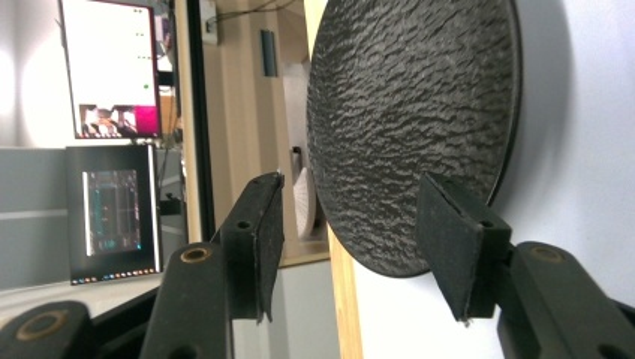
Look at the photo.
measured distance pixel (512, 66) to the plate at (412, 112): 6.6 cm
the plate at (412, 112) depth: 18.1 cm
depth of pixel (225, 166): 124.6 cm
pixel (54, 97) z-depth: 277.4 cm
